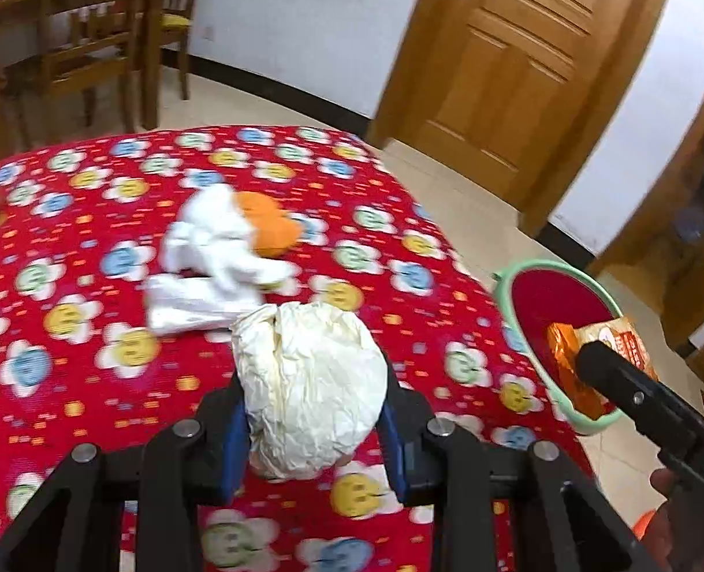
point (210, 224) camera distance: 0.203 meters
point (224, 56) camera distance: 1.645 meters
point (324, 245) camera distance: 0.288 meters
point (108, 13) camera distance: 0.651 meters
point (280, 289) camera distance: 0.245 meters
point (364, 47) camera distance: 1.379 meters
